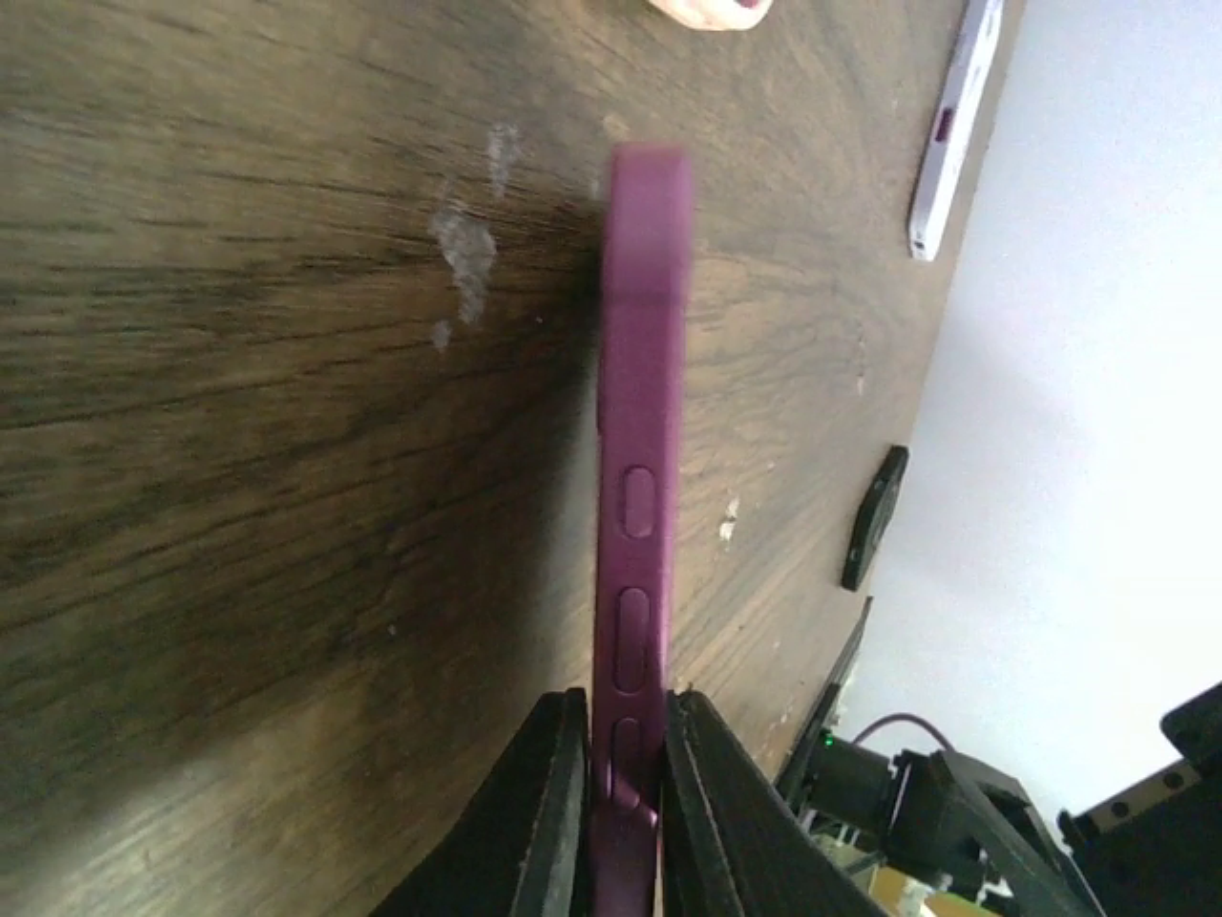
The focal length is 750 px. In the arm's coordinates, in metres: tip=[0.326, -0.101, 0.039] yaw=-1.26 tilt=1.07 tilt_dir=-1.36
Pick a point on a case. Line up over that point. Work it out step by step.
Case: pixel (642, 440)
Going straight down, the gripper lands at: (421, 649)
Offset right in the image ~ 0.003 m
Offset up in the image ~ 0.042 m
Image right, in the arm's axes = (cos(yaw), sin(yaw)) = (cos(-1.26), sin(-1.26)) = (0.306, -0.952)
Image up, in the arm's axes = (-sin(yaw), cos(yaw)) = (0.952, 0.306)
Move = offset right * image right + offset up * image up = 0.003 * (0.306, -0.952) + 0.042 * (0.952, 0.306) = (0.041, 0.010) m
Goal = tip + move = (0.326, -0.101) + (0.041, 0.010) = (0.367, -0.091) m
Distance to move = sqrt(0.041**2 + 0.010**2) = 0.042 m
Lined up before the move (within 0.02 m)? 0.042 >= 0.02, so no
